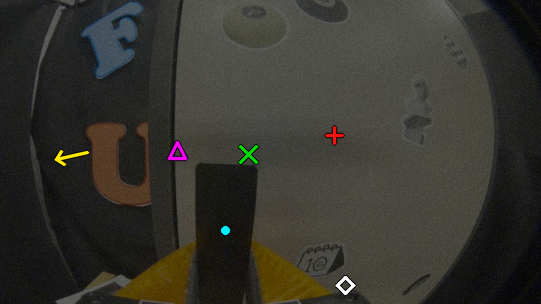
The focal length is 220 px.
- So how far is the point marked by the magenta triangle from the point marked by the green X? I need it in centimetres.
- 4.9 cm
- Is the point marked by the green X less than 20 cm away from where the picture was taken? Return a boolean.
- true
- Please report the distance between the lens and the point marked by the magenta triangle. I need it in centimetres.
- 14.3 cm
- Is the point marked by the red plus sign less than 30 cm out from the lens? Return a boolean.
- true
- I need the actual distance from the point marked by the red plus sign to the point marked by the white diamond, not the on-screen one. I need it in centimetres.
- 16.0 cm
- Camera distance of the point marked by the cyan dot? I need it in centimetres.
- 11.0 cm
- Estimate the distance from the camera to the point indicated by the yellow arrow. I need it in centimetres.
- 51.1 cm
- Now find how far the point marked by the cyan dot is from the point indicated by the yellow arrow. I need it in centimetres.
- 81.7 cm
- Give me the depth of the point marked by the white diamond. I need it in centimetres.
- 17.0 cm
